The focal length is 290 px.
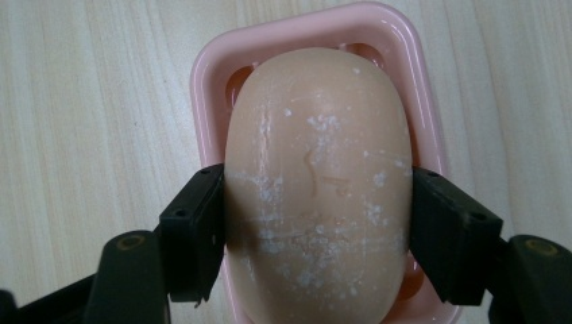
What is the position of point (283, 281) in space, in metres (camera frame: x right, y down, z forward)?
(0.000, 0.031, 0.075)

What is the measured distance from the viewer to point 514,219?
0.129 metres

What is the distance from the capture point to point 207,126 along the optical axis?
0.109 meters

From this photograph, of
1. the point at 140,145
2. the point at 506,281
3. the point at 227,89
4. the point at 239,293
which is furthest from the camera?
the point at 140,145

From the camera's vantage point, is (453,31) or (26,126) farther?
(26,126)

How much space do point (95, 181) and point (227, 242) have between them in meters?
0.103

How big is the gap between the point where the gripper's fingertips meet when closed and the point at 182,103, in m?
0.076

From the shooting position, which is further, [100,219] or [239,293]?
[100,219]

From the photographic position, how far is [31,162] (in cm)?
15.2

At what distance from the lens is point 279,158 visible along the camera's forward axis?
0.243 feet

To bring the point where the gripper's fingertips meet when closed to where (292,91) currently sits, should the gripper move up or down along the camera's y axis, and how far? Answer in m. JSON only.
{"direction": "up", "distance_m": 0.025}

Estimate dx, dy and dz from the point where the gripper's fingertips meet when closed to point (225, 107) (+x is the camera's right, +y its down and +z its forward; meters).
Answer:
(-0.032, -0.028, 0.001)

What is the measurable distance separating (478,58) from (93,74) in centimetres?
18.5

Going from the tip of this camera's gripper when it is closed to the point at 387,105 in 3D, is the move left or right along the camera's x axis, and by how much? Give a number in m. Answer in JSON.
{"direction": "right", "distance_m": 0.019}

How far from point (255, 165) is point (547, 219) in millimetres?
135

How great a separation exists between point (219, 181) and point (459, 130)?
0.362ft

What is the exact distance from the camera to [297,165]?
74mm

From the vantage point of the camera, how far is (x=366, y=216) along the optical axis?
74 millimetres

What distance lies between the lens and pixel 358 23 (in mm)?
104

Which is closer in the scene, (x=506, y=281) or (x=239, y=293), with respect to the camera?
(x=506, y=281)

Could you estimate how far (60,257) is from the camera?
0.150m

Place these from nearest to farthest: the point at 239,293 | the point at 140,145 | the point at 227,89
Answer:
the point at 239,293, the point at 227,89, the point at 140,145

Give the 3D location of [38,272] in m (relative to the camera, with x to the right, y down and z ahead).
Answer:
(-0.128, 0.057, 0.151)

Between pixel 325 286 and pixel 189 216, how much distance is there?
3.8cm

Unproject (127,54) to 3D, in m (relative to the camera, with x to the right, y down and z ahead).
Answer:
(-0.080, -0.054, 0.147)

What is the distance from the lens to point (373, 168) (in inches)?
2.96

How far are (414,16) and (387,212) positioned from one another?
0.338ft
